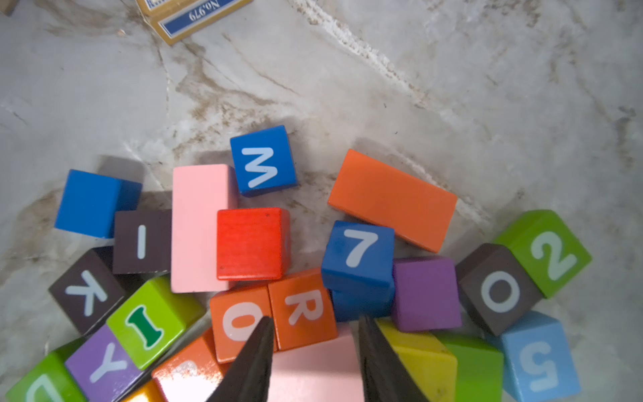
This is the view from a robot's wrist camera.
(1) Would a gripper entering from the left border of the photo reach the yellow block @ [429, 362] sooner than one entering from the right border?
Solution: no
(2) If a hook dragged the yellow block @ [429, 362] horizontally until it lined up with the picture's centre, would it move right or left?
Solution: left
